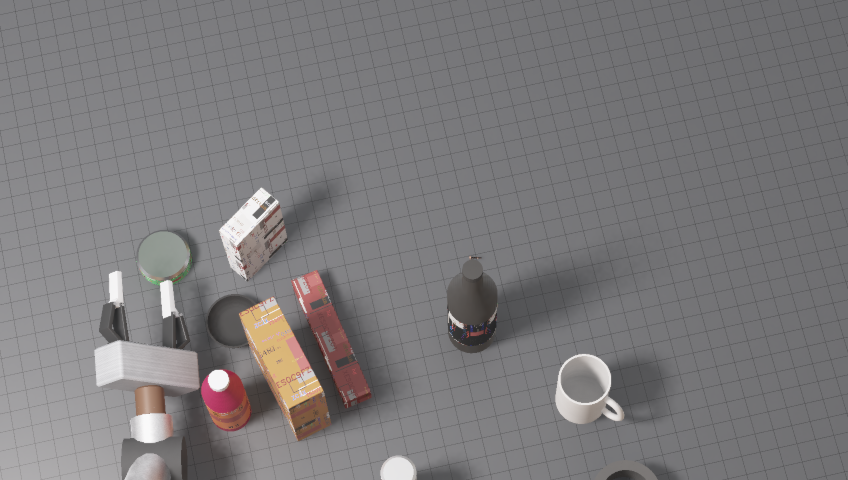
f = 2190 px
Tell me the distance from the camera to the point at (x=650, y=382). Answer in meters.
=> 3.4 m.
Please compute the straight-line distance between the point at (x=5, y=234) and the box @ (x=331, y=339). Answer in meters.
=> 0.6 m.
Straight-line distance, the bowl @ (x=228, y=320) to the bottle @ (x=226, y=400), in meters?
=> 0.2 m.
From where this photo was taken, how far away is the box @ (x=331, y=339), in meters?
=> 3.4 m.
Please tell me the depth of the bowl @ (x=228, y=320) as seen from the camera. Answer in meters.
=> 3.4 m.
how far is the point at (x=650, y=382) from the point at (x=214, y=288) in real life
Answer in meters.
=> 0.7 m.
